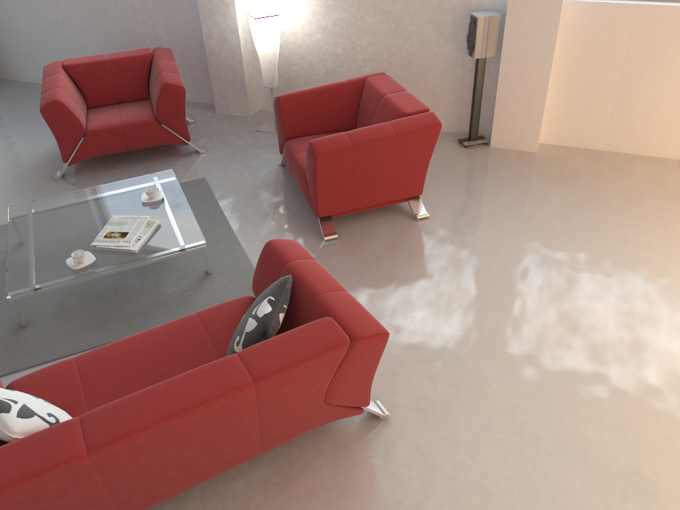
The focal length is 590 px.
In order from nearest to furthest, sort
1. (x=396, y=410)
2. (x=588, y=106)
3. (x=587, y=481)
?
(x=587, y=481), (x=396, y=410), (x=588, y=106)

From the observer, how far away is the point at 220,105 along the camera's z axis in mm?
6022

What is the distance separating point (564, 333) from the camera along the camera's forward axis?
3326mm

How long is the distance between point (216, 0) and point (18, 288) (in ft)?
10.8

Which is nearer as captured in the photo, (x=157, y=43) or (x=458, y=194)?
(x=458, y=194)

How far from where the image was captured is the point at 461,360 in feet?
10.5

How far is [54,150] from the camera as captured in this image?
18.1ft

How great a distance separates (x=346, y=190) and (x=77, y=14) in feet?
13.6

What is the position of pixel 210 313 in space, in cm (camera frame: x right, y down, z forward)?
(-66, 30, 298)

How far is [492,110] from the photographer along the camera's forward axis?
5239 millimetres

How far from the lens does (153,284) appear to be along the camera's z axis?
3816 mm

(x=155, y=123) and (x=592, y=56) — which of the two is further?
(x=155, y=123)

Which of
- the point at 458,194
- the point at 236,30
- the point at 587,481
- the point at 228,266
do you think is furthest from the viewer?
the point at 236,30

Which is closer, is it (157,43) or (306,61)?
(306,61)

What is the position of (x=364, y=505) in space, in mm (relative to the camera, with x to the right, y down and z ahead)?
(107, 1081, 2539)

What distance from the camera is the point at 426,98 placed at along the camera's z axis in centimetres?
540

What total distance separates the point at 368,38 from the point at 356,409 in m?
3.67

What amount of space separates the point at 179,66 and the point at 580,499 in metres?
5.46

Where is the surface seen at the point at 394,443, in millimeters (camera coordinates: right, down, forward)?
(259, 891, 2788)

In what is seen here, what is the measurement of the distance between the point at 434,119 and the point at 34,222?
110 inches

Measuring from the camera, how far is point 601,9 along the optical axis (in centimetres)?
449

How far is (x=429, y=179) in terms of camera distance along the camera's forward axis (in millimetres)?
4801

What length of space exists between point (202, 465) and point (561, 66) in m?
4.17
